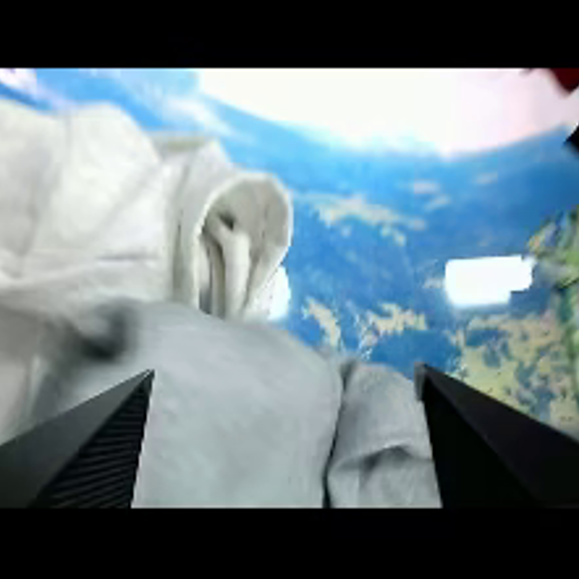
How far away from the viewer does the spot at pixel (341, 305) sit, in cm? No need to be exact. 64cm from the camera.
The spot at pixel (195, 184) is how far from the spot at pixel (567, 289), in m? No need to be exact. Looks like 0.51m.
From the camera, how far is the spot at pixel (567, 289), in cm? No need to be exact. About 78cm from the camera.
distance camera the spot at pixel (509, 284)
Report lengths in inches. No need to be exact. Around 29in.
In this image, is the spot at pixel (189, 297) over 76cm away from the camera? Nope.
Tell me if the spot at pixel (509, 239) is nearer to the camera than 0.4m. Nope.
